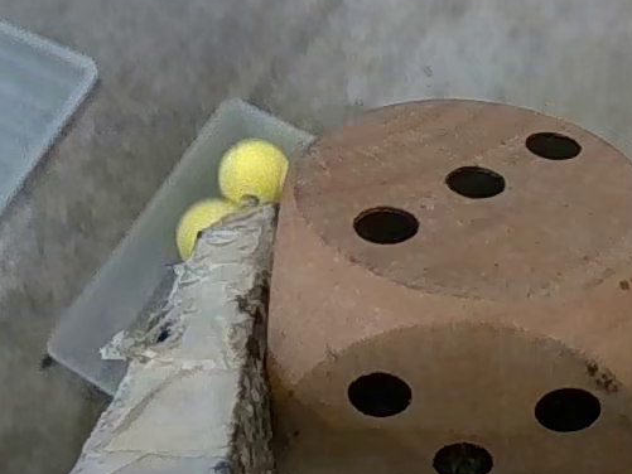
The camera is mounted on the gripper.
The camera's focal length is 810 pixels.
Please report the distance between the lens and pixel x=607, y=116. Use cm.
76.9
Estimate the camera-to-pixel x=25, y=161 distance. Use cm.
83.1
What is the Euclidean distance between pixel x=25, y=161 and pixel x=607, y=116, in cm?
56.8
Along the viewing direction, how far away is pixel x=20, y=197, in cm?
81.9
